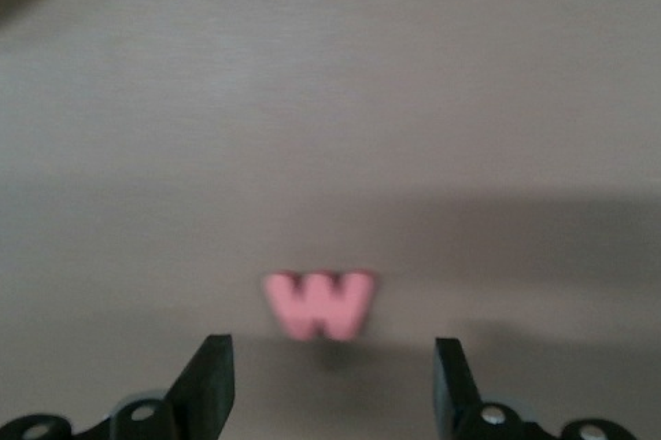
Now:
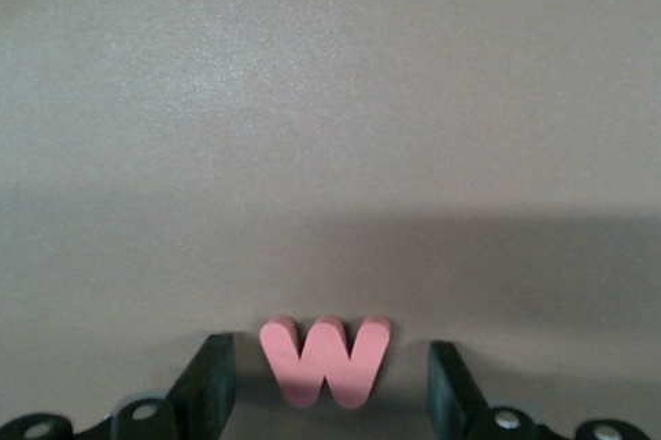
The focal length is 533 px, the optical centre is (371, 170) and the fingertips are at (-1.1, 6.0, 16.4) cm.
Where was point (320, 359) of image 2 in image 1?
[314, 302]
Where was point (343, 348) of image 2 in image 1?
[334, 293]
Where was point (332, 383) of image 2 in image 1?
[324, 321]
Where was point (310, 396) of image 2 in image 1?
[307, 331]
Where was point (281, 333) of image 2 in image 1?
[280, 281]
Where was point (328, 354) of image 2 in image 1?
[321, 298]
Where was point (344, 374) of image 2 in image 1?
[336, 314]
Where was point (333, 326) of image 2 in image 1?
[326, 277]
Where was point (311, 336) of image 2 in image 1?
[307, 284]
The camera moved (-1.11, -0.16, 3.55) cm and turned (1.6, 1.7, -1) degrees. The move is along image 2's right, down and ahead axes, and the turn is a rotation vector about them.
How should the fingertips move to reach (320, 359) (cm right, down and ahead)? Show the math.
Match in image 1: (314, 302)
Lens distortion: small
With the camera's turn undone = (314, 302) rotated by (-1.6, -1.7, 1) degrees = (295, 317)
Disparity in y = 317 - 359 = -42 px
Pixels from centre = 317 - 170 = 147 px
Depth = (focal length * move down - pixels from centre * move ahead) / disparity = (533 * (-0.16) - 147 * 3.55) / (-42) = (-85.28 - 521.85) / (-42) = -607.13 / (-42) = 14.5 cm
Right of the camera = (x - centre x) * depth / focal length = (320 - 371) * 14.5 / 533 = -1.4 cm
Down from the camera = (y - centre y) * depth / focal length = (359 - 170) * 14.5 / 533 = 5.1 cm
From the fingertips = (right, down, depth) - fingertips = (-1.4, 5.1, 14.5) - (-1.1, 6.0, 16.4) = (-0.3, -0.9, -1.9) cm
Between the fingers? maybe
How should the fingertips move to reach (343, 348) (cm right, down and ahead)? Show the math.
Match in image 1: (334, 293)
Lens distortion: small
With the camera's turn undone = (334, 293) rotated by (-1.6, -1.7, 1) degrees = (315, 308)
Disparity in y = 308 - 348 = -40 px
Pixels from centre = 308 - 170 = 138 px
Depth = (focal length * move down - pixels from centre * move ahead) / disparity = (533 * (-0.16) - 138 * 3.55) / (-40) = (-85.28 - 489.9) / (-40) = -575.18 / (-40) = 14.4 cm
Right of the camera = (x - centre x) * depth / focal length = (343 - 371) * 14.4 / 533 = -0.8 cm
Down from the camera = (y - centre y) * depth / focal length = (348 - 170) * 14.4 / 533 = 4.8 cm
From the fingertips = (right, down, depth) - fingertips = (-0.8, 4.8, 14.4) - (-1.1, 6.0, 16.4) = (0.3, -1.2, -2.0) cm
Between the fingers? maybe
